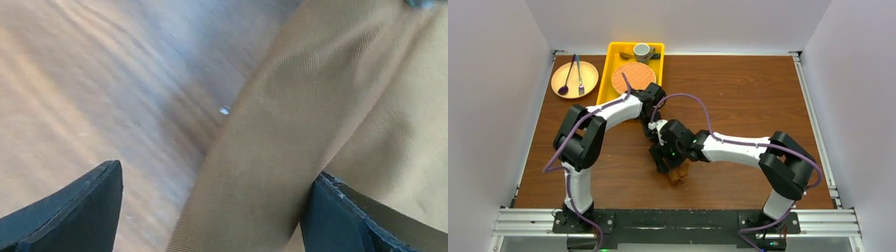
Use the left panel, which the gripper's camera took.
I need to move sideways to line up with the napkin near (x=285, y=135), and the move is 0.025 metres to the right.
